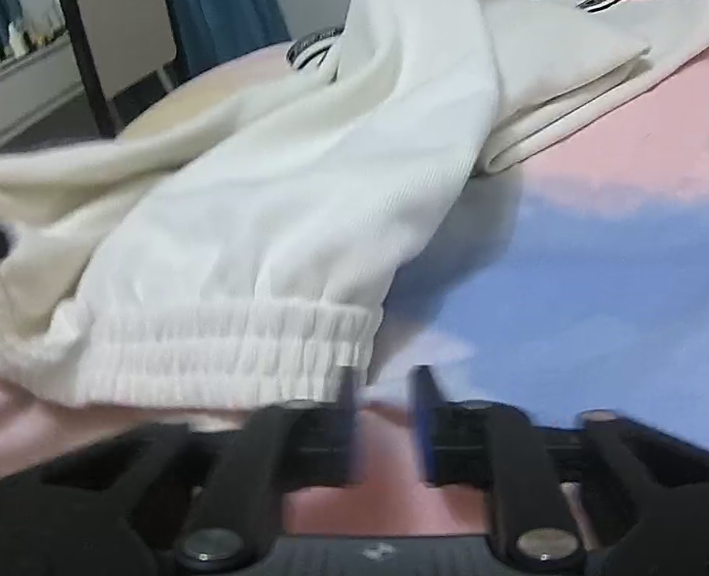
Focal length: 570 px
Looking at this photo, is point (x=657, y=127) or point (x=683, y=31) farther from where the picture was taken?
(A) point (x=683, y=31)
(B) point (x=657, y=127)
A
